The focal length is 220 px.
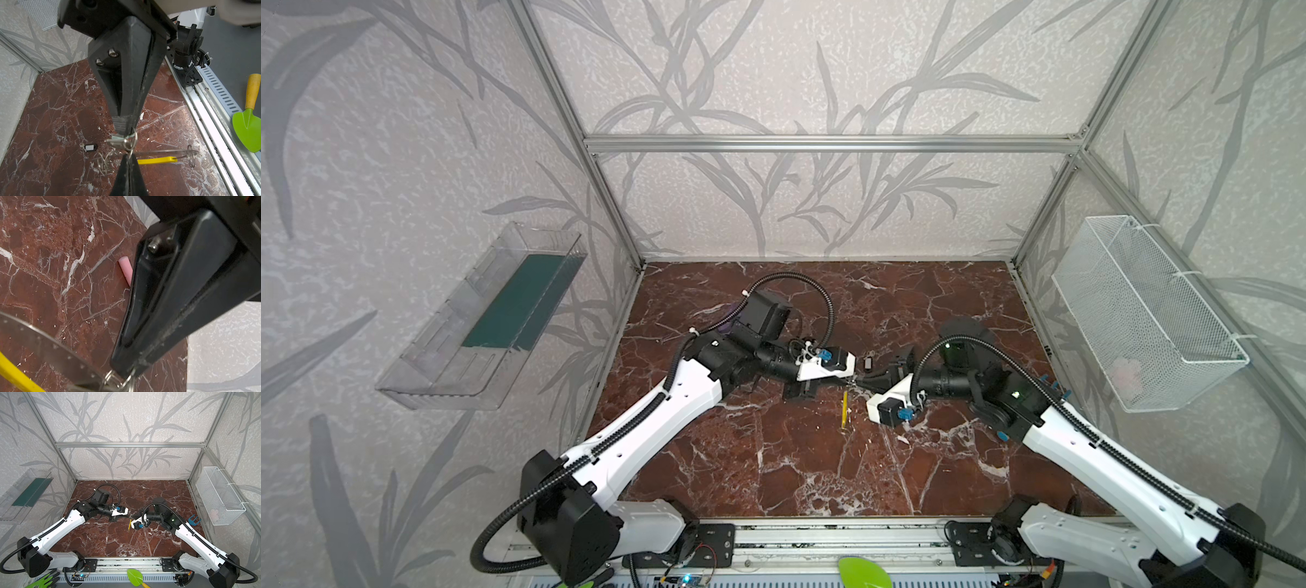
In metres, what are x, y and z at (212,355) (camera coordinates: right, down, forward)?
(0.260, 0.183, 0.729)

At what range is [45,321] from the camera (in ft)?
1.189

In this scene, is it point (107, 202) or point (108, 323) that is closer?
point (108, 323)

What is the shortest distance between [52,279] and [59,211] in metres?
0.141

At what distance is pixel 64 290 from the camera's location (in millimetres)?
405

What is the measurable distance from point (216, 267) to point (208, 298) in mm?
13

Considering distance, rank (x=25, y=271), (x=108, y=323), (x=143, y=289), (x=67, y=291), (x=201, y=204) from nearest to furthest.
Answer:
(x=201, y=204)
(x=143, y=289)
(x=25, y=271)
(x=67, y=291)
(x=108, y=323)

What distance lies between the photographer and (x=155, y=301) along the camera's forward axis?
10.5 cm

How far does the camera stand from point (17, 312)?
32.9cm

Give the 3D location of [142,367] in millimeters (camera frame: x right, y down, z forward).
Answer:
(5, 32, 107)

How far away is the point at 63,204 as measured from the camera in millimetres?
456

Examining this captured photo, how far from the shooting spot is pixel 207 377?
70.1 cm

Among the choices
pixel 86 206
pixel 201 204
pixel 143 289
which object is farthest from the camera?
pixel 86 206

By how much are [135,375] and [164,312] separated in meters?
0.031

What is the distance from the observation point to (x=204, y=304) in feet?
0.338

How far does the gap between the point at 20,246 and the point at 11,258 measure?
0.089ft

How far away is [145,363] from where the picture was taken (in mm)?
106

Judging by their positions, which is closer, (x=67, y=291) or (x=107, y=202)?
(x=67, y=291)

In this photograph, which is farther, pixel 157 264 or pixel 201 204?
pixel 157 264

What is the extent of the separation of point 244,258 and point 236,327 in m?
0.701

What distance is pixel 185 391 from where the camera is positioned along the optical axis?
66.9 cm

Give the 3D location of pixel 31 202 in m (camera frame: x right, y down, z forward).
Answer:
(-0.180, -0.155, 0.396)

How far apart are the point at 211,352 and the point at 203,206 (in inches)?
28.09
